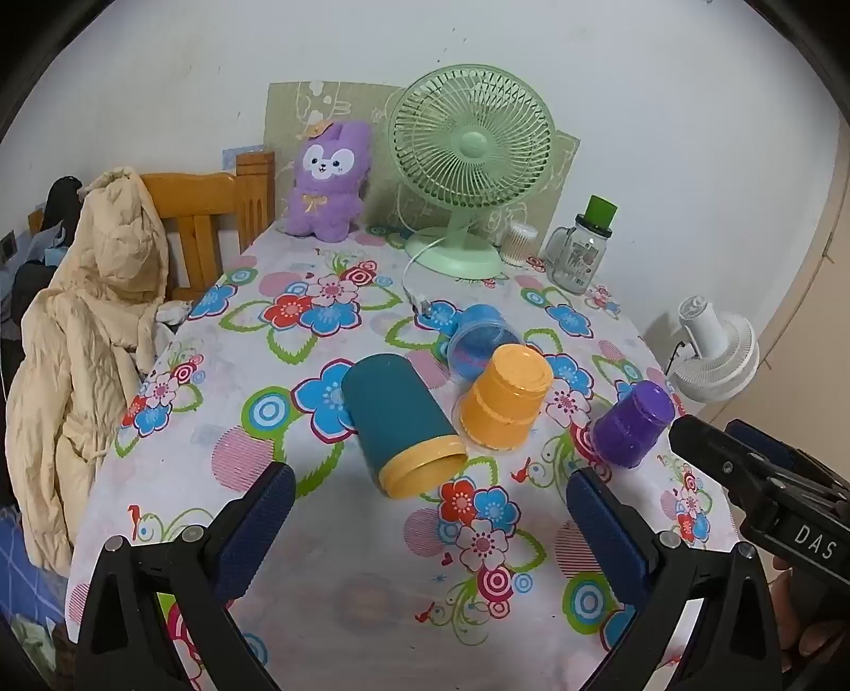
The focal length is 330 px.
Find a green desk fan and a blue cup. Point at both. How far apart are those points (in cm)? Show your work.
Green desk fan: pixel (468, 165), depth ≈ 35.0 cm
Blue cup: pixel (481, 340), depth ≈ 32.1 cm
Gap in the image plane ≈ 22.7 cm
Depth gap = 35.0 − 32.1 = 2.9 cm
Straight-line distance = √(gap in the image plane² + depth gap²) = √(22.7² + 2.9²) = 22.9 cm
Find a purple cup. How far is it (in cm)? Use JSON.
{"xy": [632, 423], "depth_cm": 26.1}
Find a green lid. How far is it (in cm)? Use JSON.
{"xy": [600, 212], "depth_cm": 46.5}
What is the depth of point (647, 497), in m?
0.27
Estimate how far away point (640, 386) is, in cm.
26.7
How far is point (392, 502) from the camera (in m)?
0.23
